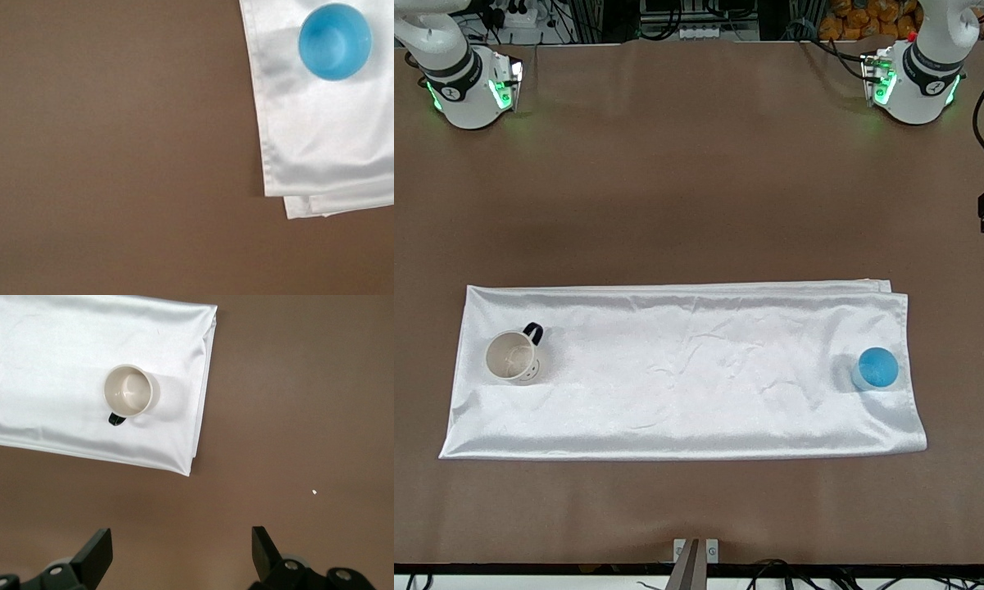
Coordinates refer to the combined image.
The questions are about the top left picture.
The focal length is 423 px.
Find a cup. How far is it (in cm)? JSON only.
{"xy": [335, 42], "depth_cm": 41.7}
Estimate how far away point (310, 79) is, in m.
0.51
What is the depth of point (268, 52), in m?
0.51
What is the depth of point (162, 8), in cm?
50.1
